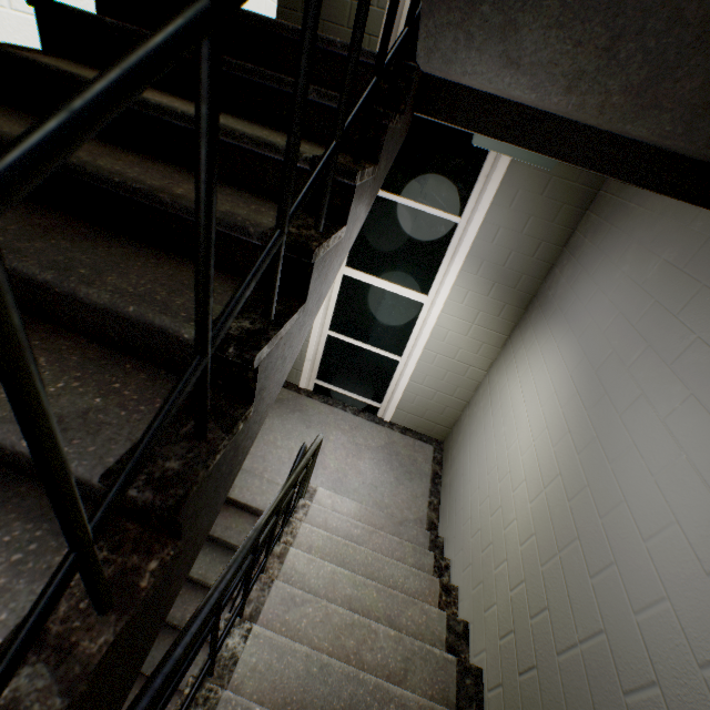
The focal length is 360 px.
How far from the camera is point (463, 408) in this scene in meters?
4.45

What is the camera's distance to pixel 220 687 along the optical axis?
1516mm

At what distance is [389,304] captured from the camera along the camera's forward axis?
4172mm

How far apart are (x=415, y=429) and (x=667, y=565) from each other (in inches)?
140

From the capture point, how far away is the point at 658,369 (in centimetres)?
165

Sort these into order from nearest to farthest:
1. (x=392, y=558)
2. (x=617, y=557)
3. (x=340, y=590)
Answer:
(x=617, y=557), (x=340, y=590), (x=392, y=558)

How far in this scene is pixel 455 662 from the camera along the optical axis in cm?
210

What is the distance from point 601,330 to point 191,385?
7.89ft

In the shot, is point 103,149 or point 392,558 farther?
point 392,558

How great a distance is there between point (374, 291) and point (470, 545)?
8.87 ft

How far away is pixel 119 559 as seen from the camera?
741 mm

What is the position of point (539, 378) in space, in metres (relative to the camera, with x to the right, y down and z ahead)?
(1.44, 0.19, 2.77)

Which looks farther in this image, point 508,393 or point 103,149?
point 508,393

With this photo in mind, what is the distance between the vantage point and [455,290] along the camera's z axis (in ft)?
12.1

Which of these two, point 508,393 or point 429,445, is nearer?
point 508,393

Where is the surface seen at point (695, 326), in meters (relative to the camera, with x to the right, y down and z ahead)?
(1.47, -0.12, 1.54)

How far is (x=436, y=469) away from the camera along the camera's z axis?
438cm

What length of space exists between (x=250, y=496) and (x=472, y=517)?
6.83ft

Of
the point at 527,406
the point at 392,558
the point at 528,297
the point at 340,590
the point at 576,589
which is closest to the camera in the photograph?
the point at 576,589

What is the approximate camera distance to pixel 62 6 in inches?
53.4

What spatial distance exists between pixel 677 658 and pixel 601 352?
57.4 inches

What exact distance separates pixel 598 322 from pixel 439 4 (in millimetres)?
1946

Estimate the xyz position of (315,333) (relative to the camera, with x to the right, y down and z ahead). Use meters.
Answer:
(-0.49, -0.27, 4.39)
